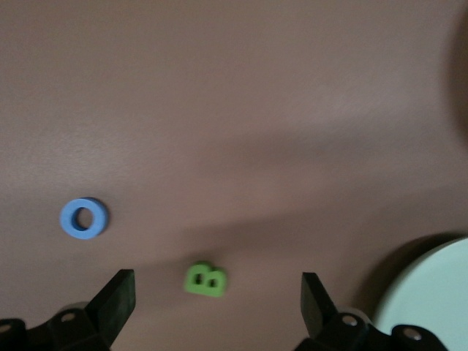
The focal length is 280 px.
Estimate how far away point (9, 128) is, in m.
0.223
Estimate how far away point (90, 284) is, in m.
0.238
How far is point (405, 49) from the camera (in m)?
0.249
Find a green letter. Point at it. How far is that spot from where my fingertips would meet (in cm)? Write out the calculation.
Where the fingertips would meet: at (218, 285), depth ≈ 16.4 cm
Green letter: at (205, 279), depth ≈ 23.7 cm
Forward = object depth - fingertip depth = 23.7 - 16.4 = 7.3 cm
Right of the fingertips ≈ -1.6 cm
Down from the fingertips ≈ 2.2 cm
Distance = √(forward² + right² + down²) = √(7.3² + (-1.6)² + 2.2²) = 7.8 cm
